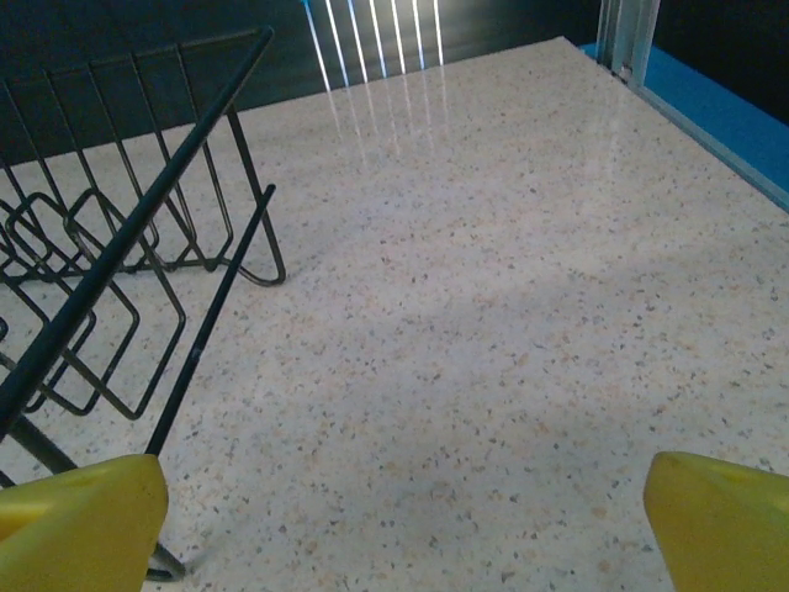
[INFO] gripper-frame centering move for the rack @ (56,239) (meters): left: 0.254 / down: 0.043
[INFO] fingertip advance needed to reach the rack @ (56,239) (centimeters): 26.7
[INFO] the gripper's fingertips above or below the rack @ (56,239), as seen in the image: below
